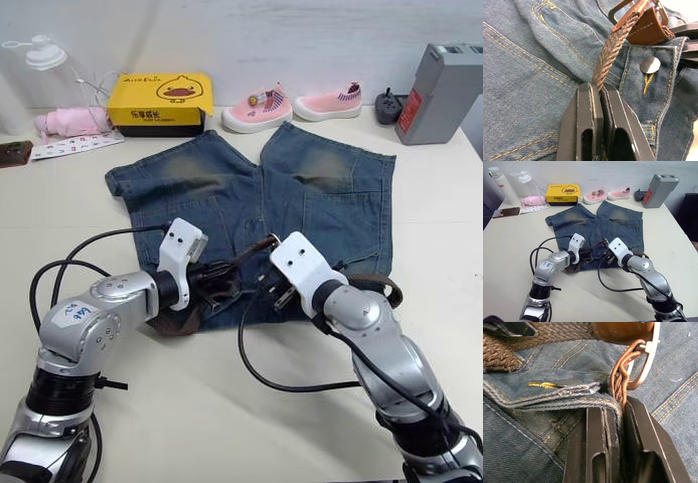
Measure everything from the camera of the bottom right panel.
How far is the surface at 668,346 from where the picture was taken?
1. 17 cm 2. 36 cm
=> 1
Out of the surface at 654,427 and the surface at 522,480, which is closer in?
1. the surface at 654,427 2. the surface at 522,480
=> 1
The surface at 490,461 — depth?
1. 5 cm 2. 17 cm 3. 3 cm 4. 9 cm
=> 4
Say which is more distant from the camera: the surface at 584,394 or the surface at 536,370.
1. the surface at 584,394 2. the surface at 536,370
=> 2
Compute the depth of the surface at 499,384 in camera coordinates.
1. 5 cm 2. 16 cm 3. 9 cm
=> 3
